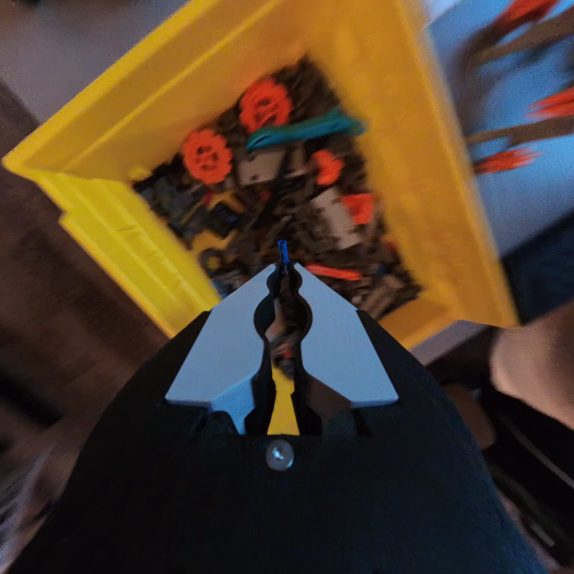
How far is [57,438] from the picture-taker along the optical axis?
1.080 m

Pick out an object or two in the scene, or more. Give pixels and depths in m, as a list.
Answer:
- yellow bin [130,77]: 0.120 m
- small blue pin [282,252]: 0.146 m

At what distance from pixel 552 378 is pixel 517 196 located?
0.353 metres

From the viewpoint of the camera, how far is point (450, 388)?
49.5cm

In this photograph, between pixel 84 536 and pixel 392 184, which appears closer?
pixel 84 536

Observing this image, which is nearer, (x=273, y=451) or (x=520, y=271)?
(x=273, y=451)

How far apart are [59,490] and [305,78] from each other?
6.111ft

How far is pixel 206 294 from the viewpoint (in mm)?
223

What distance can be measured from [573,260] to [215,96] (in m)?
0.412

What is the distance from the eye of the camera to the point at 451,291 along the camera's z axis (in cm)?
22.9

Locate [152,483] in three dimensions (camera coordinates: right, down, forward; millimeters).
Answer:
(-26, 38, 46)

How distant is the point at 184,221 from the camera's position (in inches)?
8.80

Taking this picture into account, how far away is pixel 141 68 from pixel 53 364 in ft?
4.276

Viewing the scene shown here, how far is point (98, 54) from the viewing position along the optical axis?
189mm

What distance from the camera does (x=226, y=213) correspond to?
0.743 feet

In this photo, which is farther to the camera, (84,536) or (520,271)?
(520,271)

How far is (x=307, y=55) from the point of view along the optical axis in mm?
196

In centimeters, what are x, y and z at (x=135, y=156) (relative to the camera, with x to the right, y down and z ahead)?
(-11.2, -9.6, 17.7)
